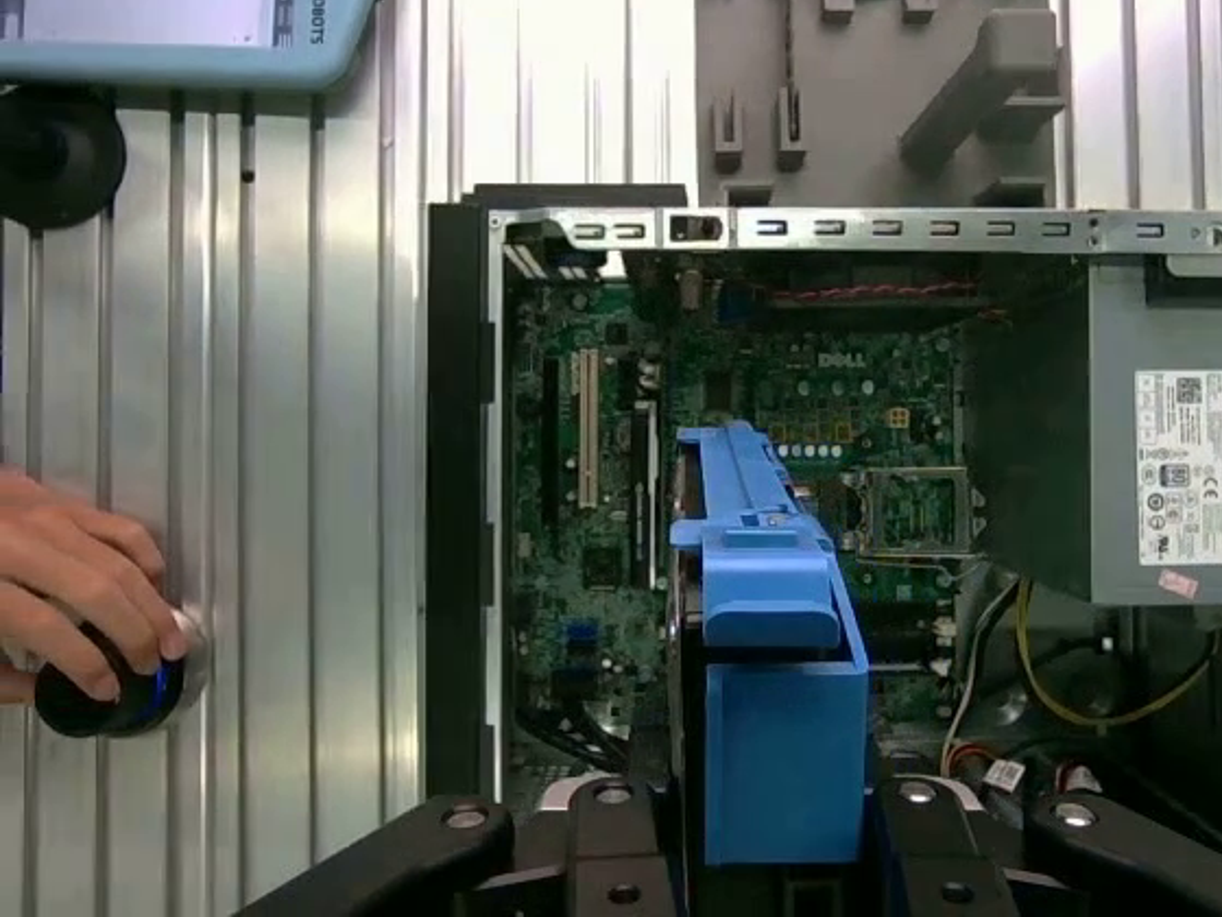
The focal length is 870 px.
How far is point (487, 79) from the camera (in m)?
0.503
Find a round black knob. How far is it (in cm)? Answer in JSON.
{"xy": [70, 710], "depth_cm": 43.4}
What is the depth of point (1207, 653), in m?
0.414
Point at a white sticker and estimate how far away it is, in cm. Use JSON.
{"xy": [1185, 409], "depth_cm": 34.5}
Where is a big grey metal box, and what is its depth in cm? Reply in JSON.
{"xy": [1131, 446], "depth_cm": 34.4}
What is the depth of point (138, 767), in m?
0.485
